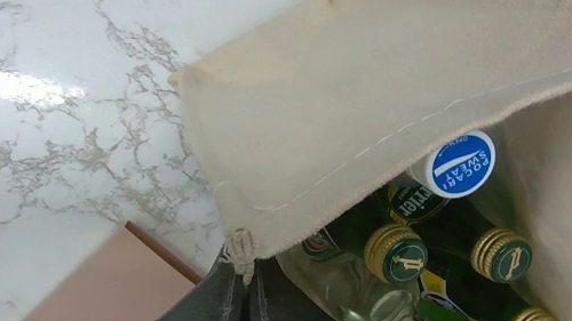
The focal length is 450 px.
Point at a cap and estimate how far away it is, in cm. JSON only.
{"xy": [500, 258], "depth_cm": 22.1}
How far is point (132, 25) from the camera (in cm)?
31.7
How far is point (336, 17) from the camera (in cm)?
30.5
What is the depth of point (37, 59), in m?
0.308
